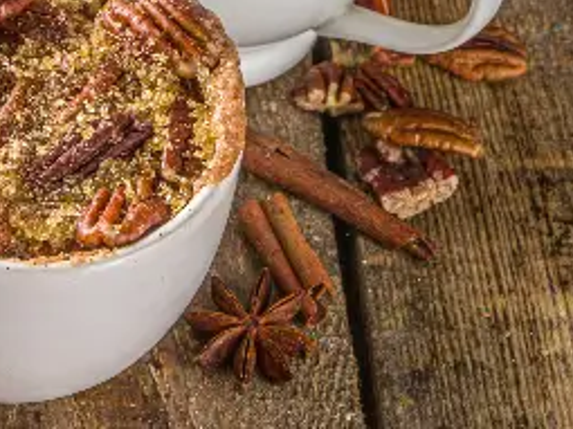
How far does the cinnamon stick at column 331, row 194 lie from the point of view of this shot? Use metres. 0.524 m.
